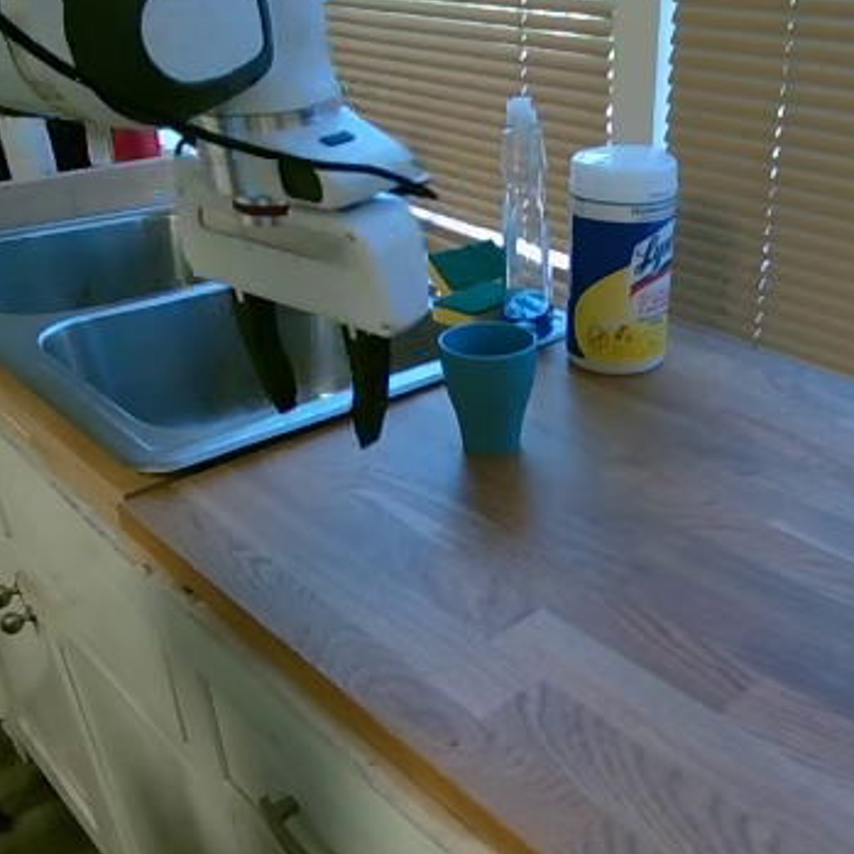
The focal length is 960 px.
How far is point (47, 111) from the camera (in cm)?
48.3
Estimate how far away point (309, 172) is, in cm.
52.3
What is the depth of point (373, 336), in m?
0.603
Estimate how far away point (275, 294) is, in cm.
62.0
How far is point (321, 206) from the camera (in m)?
0.532
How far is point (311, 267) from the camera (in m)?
0.585
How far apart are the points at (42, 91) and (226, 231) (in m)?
0.163
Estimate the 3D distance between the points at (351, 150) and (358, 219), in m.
0.040
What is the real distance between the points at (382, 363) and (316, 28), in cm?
19.7
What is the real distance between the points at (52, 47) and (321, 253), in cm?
17.6
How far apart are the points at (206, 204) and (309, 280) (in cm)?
9.4
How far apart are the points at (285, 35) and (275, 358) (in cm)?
22.9
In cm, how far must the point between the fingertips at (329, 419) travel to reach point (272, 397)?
4.6
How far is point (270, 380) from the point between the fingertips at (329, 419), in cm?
5.0
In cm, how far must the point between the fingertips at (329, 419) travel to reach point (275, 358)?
5.7
